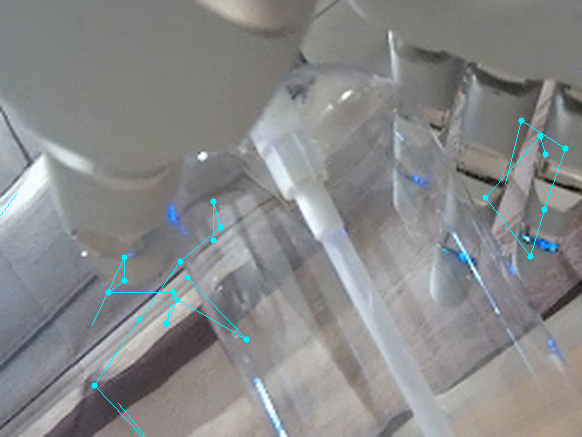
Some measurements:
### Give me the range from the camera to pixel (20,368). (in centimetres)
approximately 67.1 centimeters

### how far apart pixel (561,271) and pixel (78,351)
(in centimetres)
approximately 49.0 centimeters

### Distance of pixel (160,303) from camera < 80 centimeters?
yes

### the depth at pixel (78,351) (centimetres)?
approximately 62.5 centimeters

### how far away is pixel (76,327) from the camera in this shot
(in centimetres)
approximately 62.0 centimeters

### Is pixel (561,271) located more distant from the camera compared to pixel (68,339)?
no

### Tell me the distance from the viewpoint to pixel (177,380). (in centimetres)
approximately 58.5 centimeters

